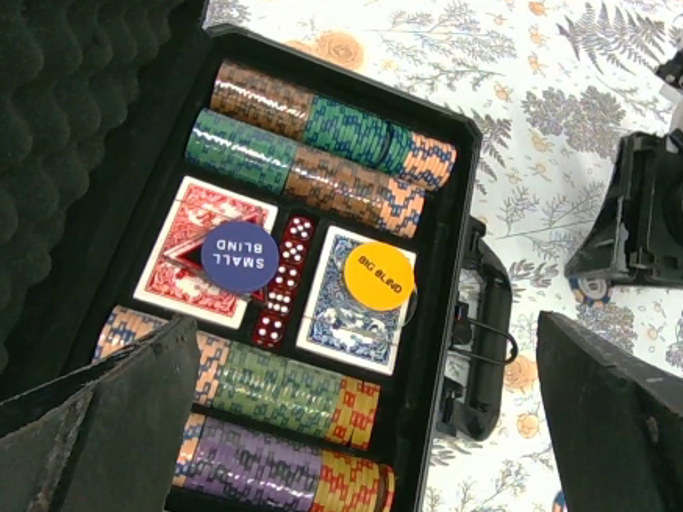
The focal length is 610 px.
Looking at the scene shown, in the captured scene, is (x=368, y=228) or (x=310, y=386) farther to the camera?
(x=368, y=228)

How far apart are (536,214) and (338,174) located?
192 mm

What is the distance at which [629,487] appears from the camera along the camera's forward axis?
9.3 cm

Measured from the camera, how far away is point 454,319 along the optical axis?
1.281 ft

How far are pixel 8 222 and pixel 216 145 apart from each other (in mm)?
163

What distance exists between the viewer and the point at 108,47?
0.311 meters

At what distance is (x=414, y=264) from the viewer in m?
0.428

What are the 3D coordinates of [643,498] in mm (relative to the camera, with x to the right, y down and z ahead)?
(45, 36, 89)

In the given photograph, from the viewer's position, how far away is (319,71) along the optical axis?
0.449 metres

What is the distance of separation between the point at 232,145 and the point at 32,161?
0.476 feet

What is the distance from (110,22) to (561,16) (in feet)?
1.587

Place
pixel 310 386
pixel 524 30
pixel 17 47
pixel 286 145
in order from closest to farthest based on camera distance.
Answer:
pixel 17 47 → pixel 310 386 → pixel 286 145 → pixel 524 30

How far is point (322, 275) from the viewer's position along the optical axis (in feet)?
1.332

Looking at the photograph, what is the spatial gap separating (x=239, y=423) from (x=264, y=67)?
0.252 meters

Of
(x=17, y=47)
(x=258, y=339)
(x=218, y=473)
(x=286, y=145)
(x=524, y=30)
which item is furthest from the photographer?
(x=524, y=30)

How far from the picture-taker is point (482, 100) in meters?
0.546

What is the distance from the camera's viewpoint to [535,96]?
0.566 meters

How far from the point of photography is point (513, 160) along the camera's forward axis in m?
0.526

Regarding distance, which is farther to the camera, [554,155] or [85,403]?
[554,155]

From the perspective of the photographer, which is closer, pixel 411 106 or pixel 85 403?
pixel 85 403

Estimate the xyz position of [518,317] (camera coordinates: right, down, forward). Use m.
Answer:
(0.135, 0.047, 0.463)

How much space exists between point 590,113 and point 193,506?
0.488 m

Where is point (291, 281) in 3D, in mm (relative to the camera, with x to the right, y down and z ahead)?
(-32, 17, 399)
